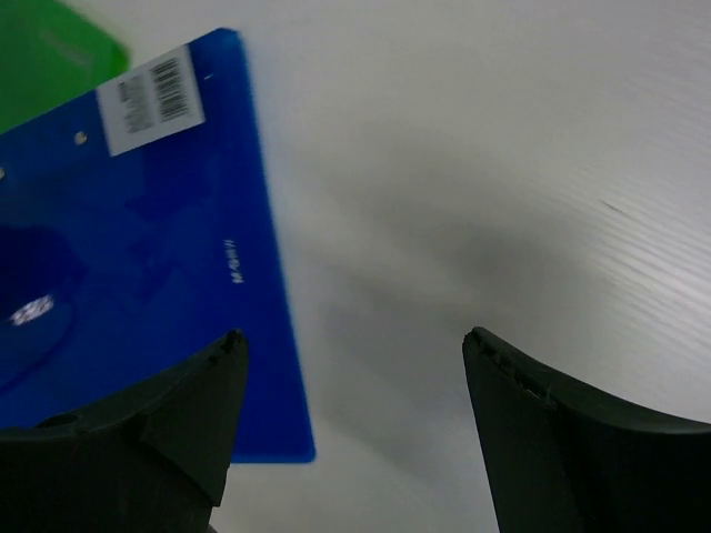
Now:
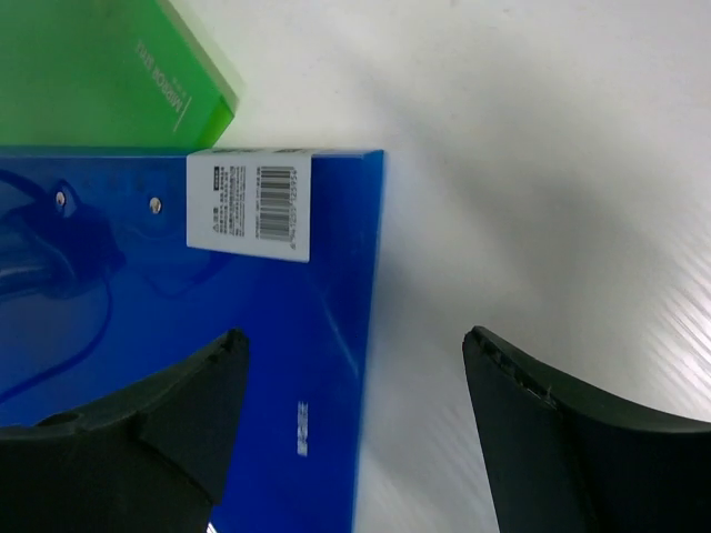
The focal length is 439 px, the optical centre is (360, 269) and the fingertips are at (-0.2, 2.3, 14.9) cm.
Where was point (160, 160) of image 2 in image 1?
[76, 100]
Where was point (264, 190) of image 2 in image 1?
[160, 83]
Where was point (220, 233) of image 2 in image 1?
[135, 133]
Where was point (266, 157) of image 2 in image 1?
[155, 59]
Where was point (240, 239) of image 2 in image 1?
[151, 129]
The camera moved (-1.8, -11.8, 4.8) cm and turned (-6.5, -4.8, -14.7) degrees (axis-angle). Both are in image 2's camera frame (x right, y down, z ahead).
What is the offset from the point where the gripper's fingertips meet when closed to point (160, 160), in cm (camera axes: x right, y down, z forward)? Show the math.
Match in image 1: (76, 100)
Lens distortion: small
Without the rotation = (76, 100) rotated by (6.5, 4.8, 14.7) degrees = (168, -15)
Disparity in y = -15 - 160 = -175 px
Pixels from centre = -15 - 269 = -284 px
Depth = (focal length × move down - pixels from centre × move ahead) / disparity = (439 × (-11.8) - (-284) × 4.8) / (-175) = (-5180.2 - (-1363.2)) / (-175) = -3817 / (-175) = 21.8 cm
Right of the camera ≈ -10.1 cm
Down from the camera ≈ -5.5 cm
From the fingertips = (right, down, depth) - fingertips = (-10.1, -5.5, 21.8) - (-0.2, 2.3, 14.9) = (-9.9, -7.8, 6.9) cm
Between the fingers? no
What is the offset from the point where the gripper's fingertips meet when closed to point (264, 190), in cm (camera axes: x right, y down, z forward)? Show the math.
Match in image 1: (160, 83)
Lens distortion: small
Without the rotation = (160, 83) rotated by (6.5, 4.8, 14.7) degrees = (253, -14)
Disparity in y = -14 - 190 = -204 px
Pixels from centre = -14 - 269 = -283 px
Depth = (focal length × move down - pixels from centre × move ahead) / disparity = (439 × (-11.8) - (-283) × 4.8) / (-204) = (-5180.2 - (-1358.4)) / (-204) = -3821.8 / (-204) = 18.7 cm
Right of the camera = (x - centre x) × depth / focal length = (264 - 360) × 18.7 / 439 = -4.1 cm
Down from the camera = (y - centre y) × depth / focal length = (190 - 269) × 18.7 / 439 = -3.4 cm
From the fingertips = (right, down, depth) - fingertips = (-4.1, -3.4, 18.7) - (-0.2, 2.3, 14.9) = (-3.9, -5.7, 3.8) cm
Between the fingers? no
